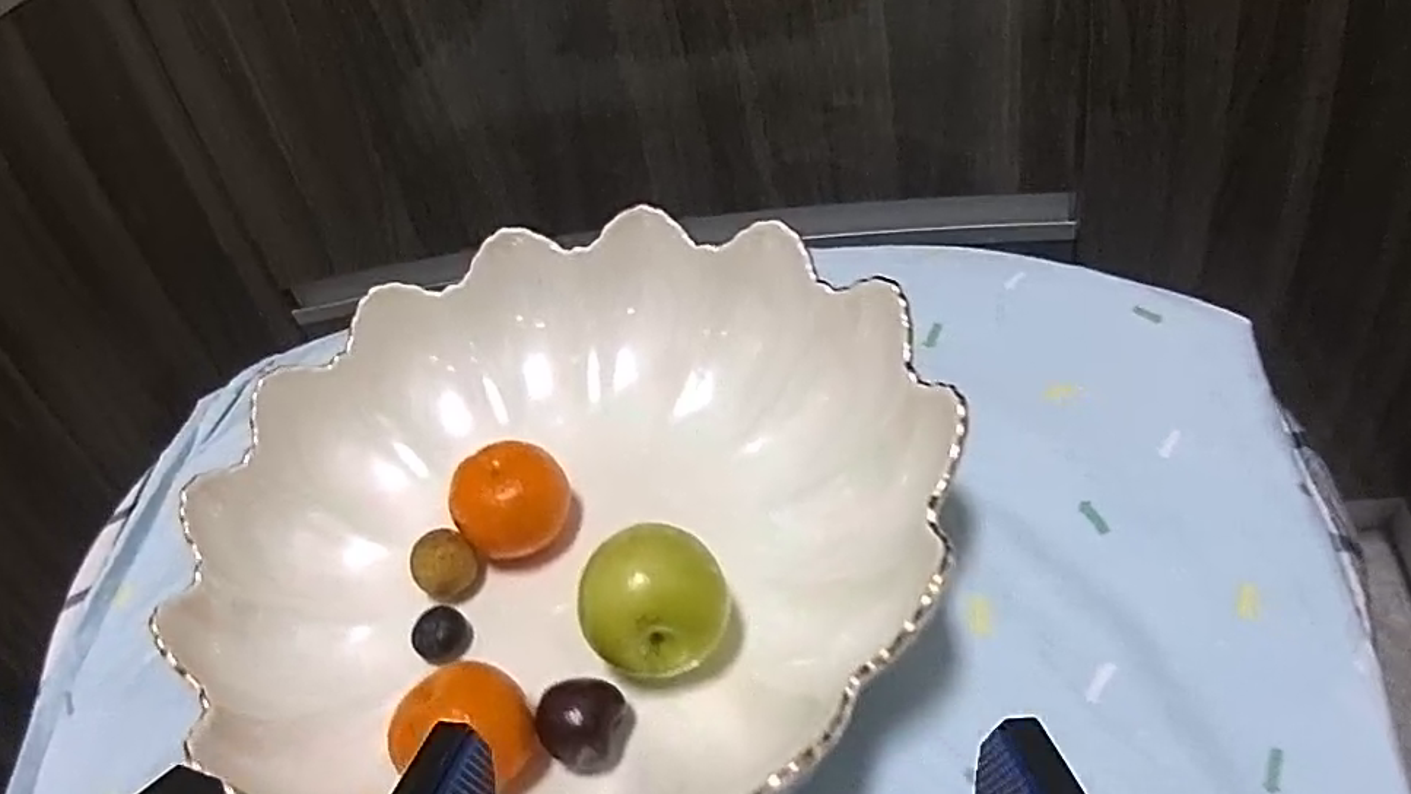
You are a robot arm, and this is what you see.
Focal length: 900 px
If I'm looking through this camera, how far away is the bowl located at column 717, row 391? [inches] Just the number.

14.3

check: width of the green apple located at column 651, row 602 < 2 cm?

Nope.

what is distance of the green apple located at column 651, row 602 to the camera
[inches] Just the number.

10.6

